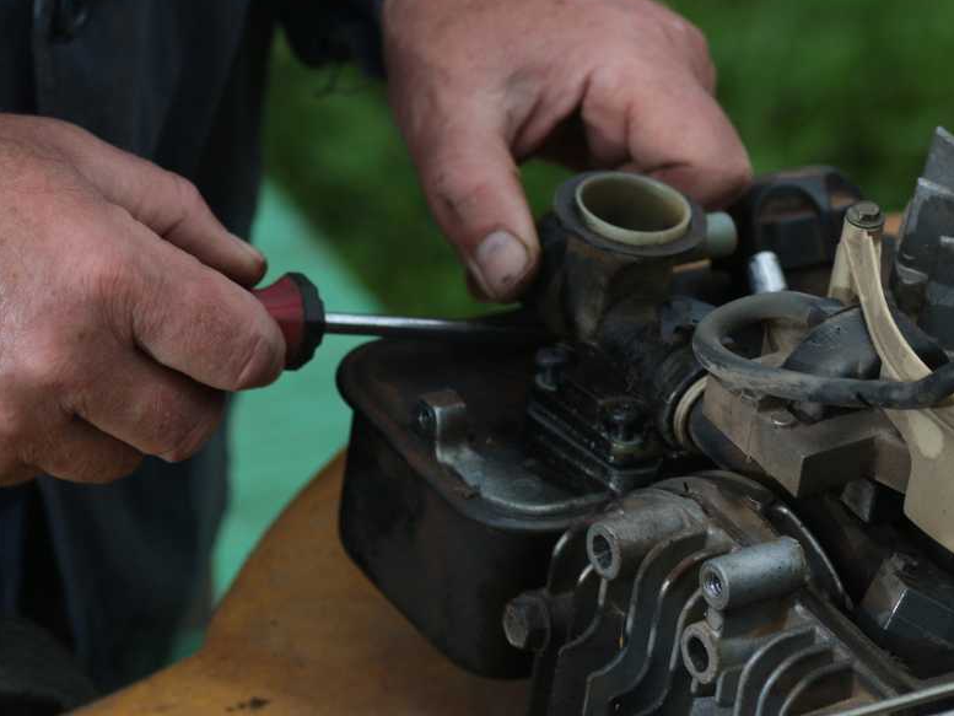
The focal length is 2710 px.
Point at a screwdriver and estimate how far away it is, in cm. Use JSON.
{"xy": [318, 323], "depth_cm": 76.1}
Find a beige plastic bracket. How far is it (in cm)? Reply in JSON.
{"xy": [925, 430], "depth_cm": 66.2}
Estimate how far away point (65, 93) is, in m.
0.84
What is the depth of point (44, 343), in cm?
70.5
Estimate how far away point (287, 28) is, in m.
1.05
